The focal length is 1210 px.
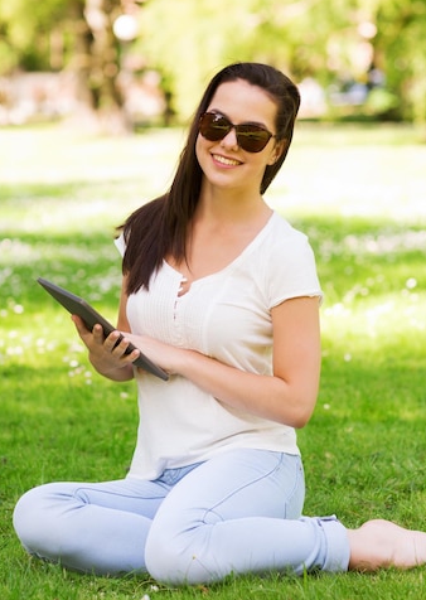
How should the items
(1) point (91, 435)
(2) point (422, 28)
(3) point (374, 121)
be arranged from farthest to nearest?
(3) point (374, 121) > (2) point (422, 28) > (1) point (91, 435)

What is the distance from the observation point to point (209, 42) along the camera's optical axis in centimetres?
2851

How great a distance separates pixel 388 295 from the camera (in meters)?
9.33

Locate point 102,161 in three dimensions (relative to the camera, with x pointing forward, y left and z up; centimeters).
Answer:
(2846, 258, 323)

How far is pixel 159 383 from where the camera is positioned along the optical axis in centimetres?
429

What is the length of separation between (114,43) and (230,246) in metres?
39.4

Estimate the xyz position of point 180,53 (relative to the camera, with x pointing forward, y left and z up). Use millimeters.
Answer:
(29315, 776, 5949)

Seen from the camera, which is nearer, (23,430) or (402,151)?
(23,430)

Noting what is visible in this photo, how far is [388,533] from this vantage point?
4216 mm

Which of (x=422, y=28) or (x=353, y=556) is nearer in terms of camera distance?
(x=353, y=556)

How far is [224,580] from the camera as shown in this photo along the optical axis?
3.97 meters

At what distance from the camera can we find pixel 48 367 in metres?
7.53

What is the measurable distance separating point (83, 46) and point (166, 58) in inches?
590

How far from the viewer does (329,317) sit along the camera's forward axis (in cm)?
863

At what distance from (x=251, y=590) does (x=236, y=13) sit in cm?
2571

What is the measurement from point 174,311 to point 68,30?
145 ft

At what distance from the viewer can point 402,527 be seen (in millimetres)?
4597

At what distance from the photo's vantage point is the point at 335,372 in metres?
7.34

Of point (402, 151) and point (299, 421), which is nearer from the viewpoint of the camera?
point (299, 421)

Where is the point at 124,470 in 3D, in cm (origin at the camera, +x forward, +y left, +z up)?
(559, 41, -78)

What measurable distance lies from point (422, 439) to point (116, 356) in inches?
89.4

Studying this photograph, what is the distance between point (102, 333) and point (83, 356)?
146 inches

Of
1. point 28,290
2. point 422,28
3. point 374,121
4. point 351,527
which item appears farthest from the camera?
point 374,121
